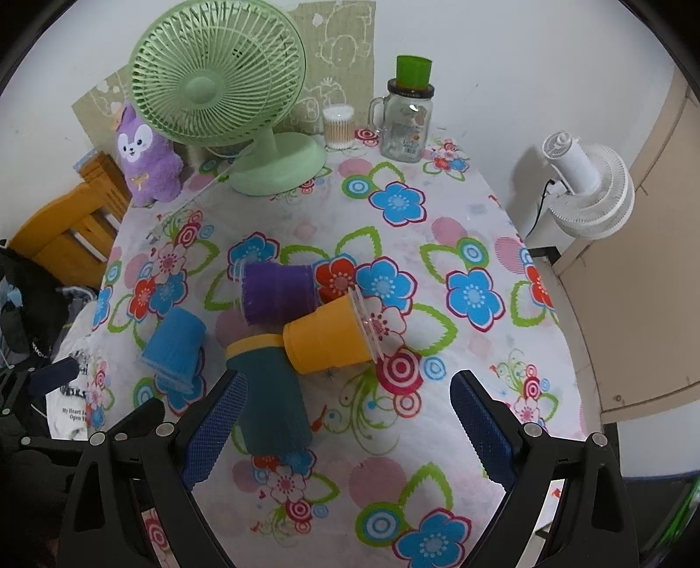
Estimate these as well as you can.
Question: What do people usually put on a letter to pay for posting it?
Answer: A postage stamp

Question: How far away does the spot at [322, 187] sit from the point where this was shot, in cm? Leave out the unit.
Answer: 39.6

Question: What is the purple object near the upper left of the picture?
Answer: A plush toy

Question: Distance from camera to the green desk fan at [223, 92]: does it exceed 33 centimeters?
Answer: nope

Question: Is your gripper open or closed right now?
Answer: Open

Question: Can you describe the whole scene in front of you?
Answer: I'm looking down at a table covered with a colourful floral cloth, with several cups and a dark teal container lying on it. Along the back are a fan, a purple plush toy and a glass jar with a handle. Another fan is off to the right near a pale brown panel, and my gripper's jaws are in the foreground.

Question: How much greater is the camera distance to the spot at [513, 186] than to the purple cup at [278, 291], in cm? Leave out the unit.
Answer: 42.9

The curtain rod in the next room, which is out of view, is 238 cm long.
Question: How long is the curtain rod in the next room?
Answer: 238 cm

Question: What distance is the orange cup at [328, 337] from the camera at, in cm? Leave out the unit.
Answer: 23.0

